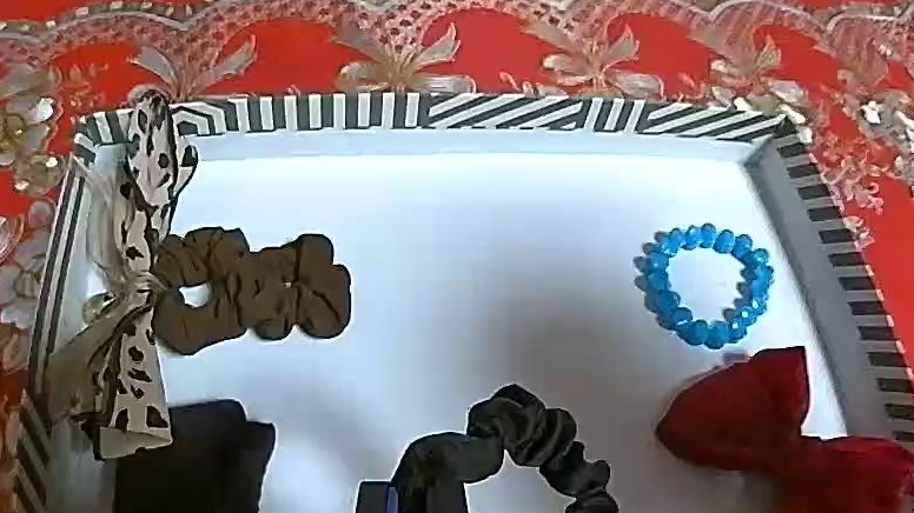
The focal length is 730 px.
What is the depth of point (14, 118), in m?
0.320
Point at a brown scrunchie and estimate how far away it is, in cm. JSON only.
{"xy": [279, 288], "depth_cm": 26.5}
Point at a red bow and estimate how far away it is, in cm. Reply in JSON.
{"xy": [737, 421], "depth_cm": 25.5}
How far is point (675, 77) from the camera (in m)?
0.377
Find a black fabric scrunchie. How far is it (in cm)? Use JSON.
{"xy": [515, 427], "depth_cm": 14.4}
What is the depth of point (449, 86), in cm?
35.1
